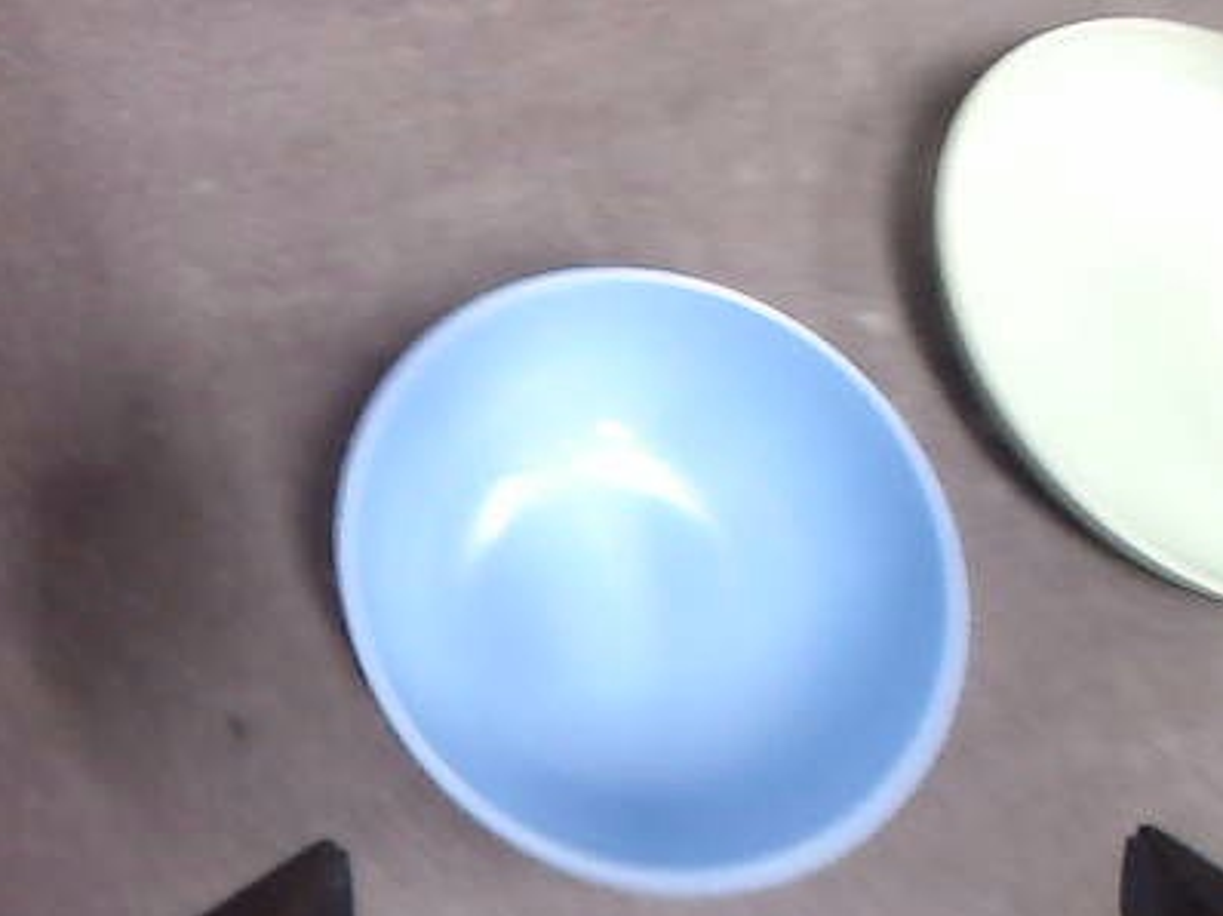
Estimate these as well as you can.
1. From the camera, how far is the blue bowl at x=652, y=567, in millimetres? Roughly is fine. Write numbers in words.
Three hundred forty-three millimetres.
2. teleop here, will the blue bowl at x=652, y=567 fit between the pads at 320 millimetres open?
Yes.
